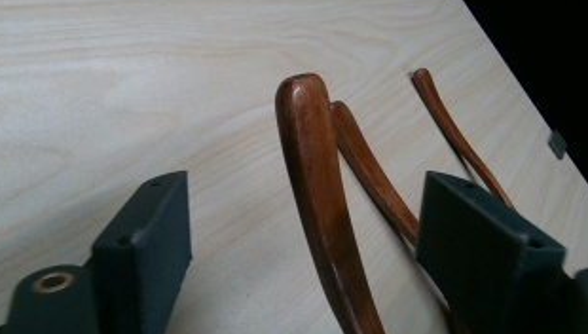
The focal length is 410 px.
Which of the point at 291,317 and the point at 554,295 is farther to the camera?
the point at 291,317

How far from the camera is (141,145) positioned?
0.446 feet

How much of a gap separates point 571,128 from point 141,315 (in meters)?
0.522

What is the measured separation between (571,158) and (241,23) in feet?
1.422

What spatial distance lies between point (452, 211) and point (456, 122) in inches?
9.26

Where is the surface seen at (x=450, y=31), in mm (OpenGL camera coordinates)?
(142, 124, -386)

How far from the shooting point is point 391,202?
0.651 feet

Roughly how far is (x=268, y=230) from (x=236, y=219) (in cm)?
1.4

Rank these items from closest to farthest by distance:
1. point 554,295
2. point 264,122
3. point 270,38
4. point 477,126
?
point 554,295 < point 264,122 < point 270,38 < point 477,126

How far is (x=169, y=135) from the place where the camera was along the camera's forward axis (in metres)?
0.144

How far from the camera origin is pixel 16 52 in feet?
0.399

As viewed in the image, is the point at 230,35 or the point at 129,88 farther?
the point at 230,35

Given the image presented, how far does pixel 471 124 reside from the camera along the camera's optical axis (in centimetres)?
32.2

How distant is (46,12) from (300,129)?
4.38 inches

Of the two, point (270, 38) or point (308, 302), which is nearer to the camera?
point (308, 302)

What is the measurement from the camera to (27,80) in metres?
0.120

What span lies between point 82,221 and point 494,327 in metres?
0.104

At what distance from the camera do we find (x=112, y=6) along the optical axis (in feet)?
0.502

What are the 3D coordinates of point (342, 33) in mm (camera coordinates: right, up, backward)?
(29, 83, -257)

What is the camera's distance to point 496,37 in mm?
482

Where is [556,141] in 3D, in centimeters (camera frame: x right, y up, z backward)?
(26.9, 2.6, -43.7)

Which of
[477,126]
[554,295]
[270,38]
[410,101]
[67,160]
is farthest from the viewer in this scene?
[477,126]

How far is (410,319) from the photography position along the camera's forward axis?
0.183m
